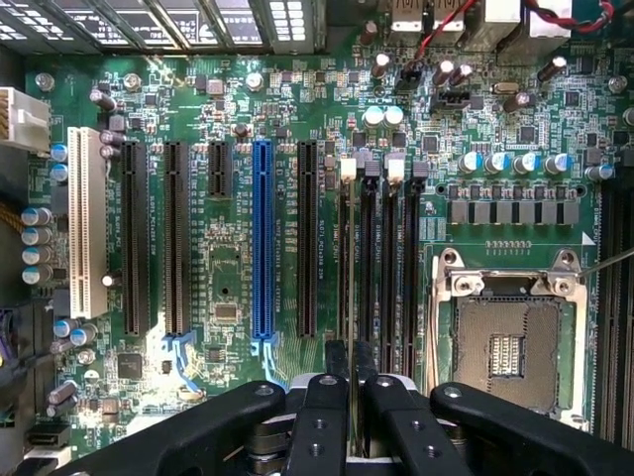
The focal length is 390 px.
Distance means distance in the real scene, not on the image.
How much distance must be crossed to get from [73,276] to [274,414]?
4.89 inches

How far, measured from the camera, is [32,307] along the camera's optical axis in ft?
0.564

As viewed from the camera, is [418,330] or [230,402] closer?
[230,402]

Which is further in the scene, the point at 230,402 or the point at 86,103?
the point at 86,103

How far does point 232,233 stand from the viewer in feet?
0.610

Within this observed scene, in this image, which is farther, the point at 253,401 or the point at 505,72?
the point at 505,72

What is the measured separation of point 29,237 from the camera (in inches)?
6.97

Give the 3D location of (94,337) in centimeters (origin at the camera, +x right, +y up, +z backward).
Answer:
(-10.7, -4.6, -18.7)

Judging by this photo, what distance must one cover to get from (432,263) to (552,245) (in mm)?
58

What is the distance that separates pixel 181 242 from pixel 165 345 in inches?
1.84

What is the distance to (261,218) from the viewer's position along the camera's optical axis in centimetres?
18.1

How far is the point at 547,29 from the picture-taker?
0.499 feet

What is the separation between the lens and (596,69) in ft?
0.595

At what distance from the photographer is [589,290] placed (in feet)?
0.608

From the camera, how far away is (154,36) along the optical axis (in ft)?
0.595

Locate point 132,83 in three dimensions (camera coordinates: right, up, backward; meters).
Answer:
(-0.087, 0.075, -0.182)

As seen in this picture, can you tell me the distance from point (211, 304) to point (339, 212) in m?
0.075

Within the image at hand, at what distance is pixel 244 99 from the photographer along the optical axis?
18.3 centimetres

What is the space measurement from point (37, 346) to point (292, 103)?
0.531 ft

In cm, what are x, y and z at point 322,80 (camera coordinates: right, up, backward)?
(0.3, 7.6, -18.3)

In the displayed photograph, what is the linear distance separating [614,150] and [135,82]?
22.9cm
